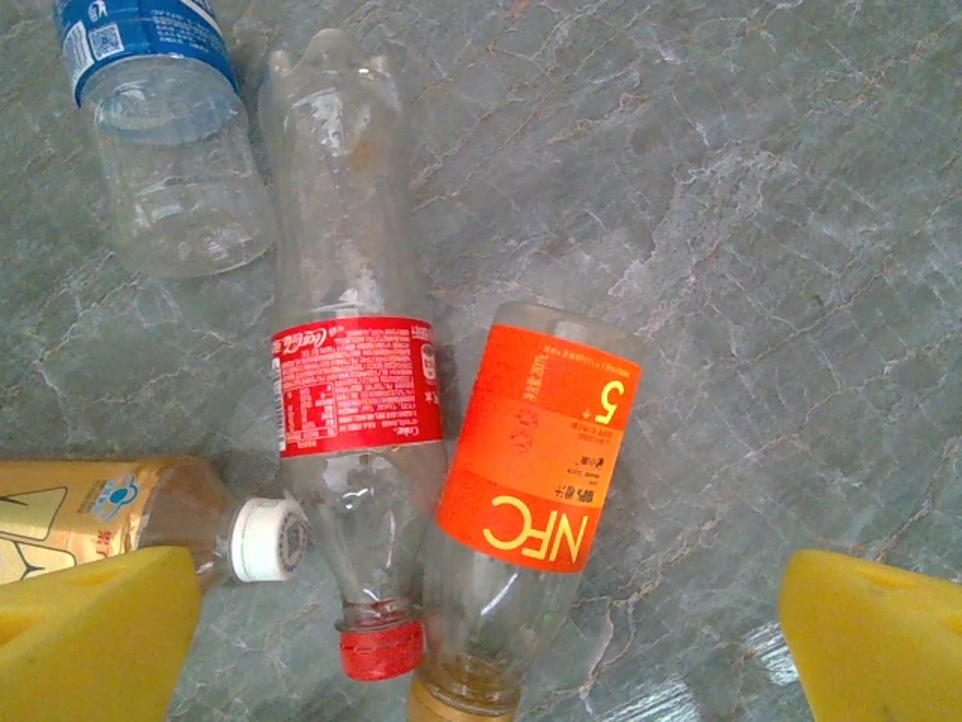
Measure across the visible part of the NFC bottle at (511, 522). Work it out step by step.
Real size ≈ 5.4 cm
Edge pixels: (441, 501), (589, 547)
Size in the image = √((589 − 441)² + (547 − 501)²) = 155 px
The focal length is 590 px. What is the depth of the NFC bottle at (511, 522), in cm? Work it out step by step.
Depth = focal length × real size ÷ size in the image = 590 × 5.4 ÷ 155 = 20.6 cm
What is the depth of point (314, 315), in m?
0.21
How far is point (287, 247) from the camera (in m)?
0.22
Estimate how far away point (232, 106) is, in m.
0.25
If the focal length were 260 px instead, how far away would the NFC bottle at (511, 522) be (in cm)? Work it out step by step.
Depth = focal length × real size ÷ size in the image = 260 × 5.4 ÷ 155 = 9.1 cm
